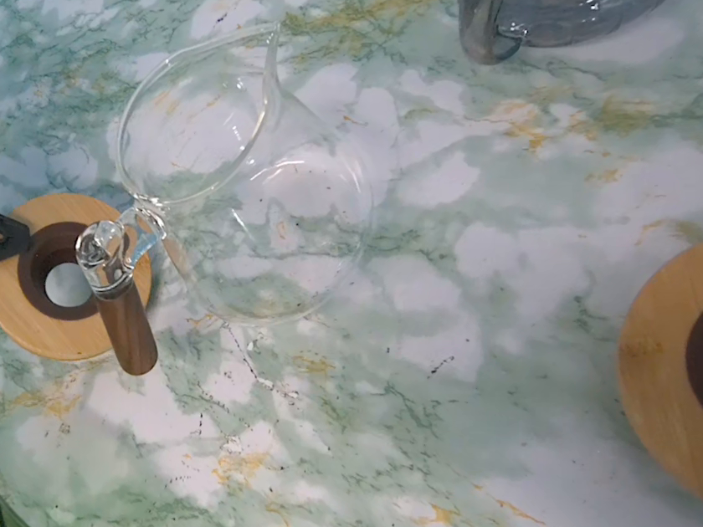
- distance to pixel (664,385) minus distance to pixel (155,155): -15 centimeters
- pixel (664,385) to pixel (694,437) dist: 2 centimeters
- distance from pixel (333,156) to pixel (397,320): 10 centimeters
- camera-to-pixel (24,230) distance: 30 centimeters
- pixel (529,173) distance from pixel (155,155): 23 centimeters
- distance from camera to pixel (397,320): 29 centimeters
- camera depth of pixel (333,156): 34 centimeters
